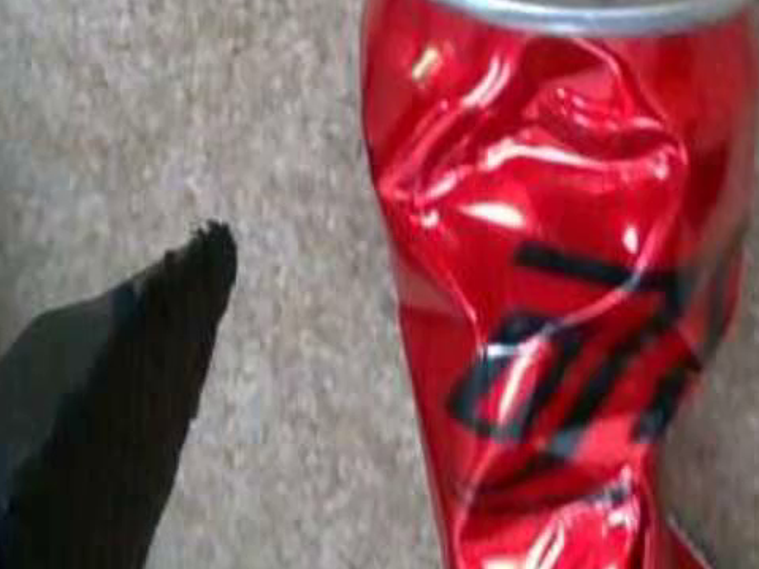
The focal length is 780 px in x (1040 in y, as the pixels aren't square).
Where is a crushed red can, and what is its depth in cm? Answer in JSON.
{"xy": [564, 68], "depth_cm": 9.0}
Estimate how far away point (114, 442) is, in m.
0.089
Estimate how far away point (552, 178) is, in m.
0.094
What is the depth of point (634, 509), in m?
0.116
